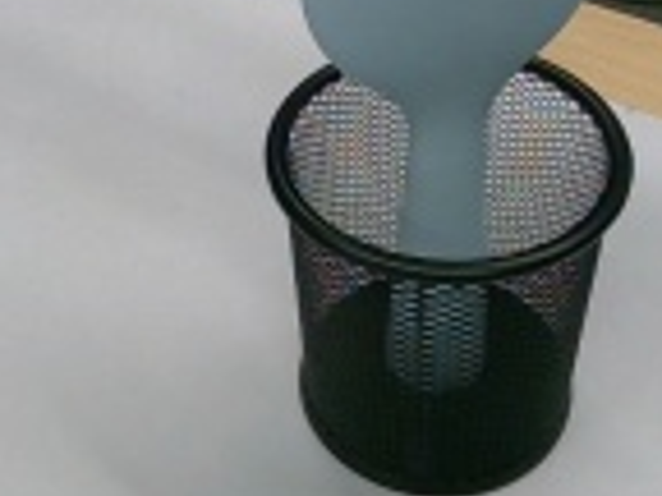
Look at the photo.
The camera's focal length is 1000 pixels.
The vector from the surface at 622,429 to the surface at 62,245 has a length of 8.0 inches.
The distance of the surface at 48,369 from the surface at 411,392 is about 5.2 inches.
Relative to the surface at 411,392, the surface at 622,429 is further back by 1.8 inches.
